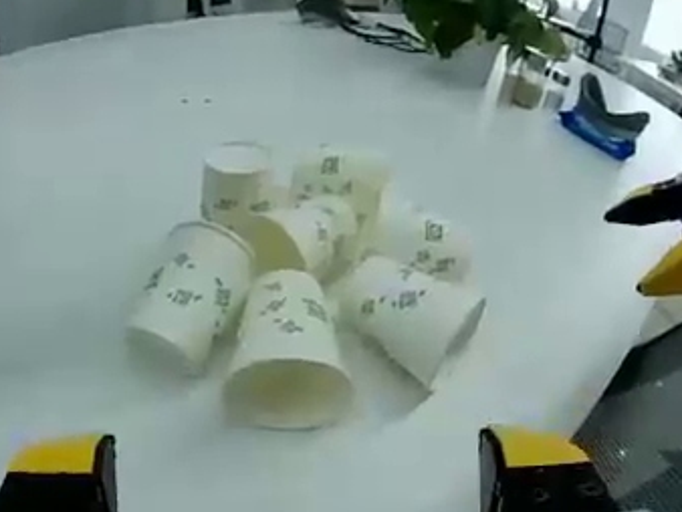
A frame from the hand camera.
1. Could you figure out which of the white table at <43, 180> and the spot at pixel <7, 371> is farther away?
The white table at <43, 180>.
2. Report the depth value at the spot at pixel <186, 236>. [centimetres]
27.0 cm.
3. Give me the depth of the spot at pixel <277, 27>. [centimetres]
99.3 cm.
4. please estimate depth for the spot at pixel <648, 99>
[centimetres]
140.5 cm.
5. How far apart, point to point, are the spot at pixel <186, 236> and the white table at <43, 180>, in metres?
0.264 m.
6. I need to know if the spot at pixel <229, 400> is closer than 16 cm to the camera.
Nope.
